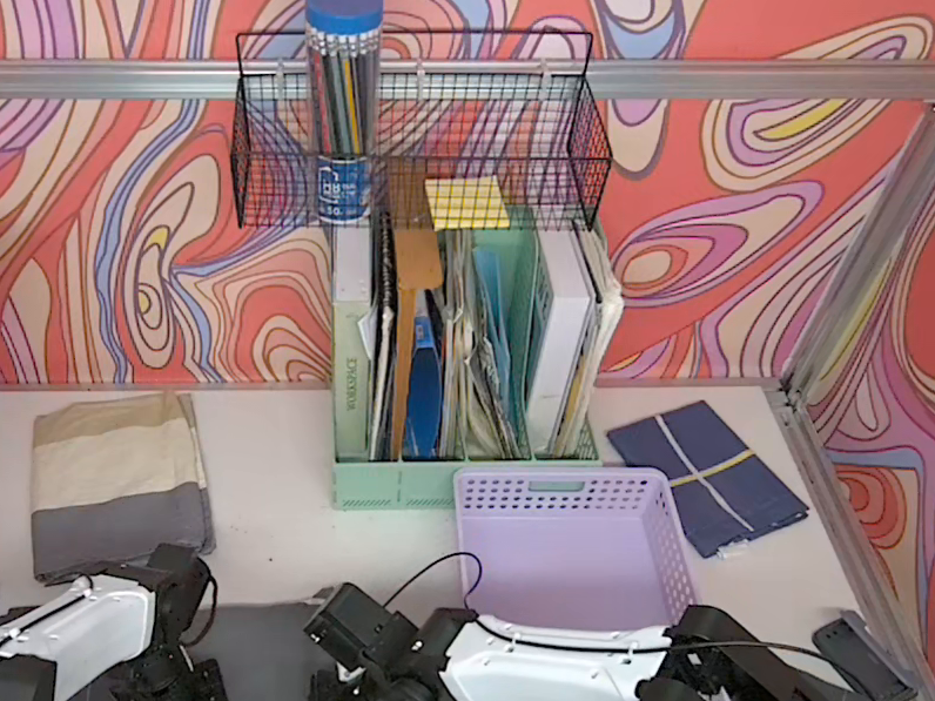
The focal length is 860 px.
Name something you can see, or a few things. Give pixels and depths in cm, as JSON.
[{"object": "books and folders in organizer", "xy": [499, 346], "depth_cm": 93.8}]
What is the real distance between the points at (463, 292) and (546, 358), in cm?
13.7
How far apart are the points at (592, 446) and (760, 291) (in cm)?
34.8
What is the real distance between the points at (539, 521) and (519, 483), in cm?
6.6
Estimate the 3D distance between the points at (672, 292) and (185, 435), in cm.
68.3
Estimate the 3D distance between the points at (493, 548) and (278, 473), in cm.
29.2
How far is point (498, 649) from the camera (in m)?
0.629
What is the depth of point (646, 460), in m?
1.143
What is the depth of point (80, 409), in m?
1.181
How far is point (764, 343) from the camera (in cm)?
122.6
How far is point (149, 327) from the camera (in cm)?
118.7
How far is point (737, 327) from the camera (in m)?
1.198
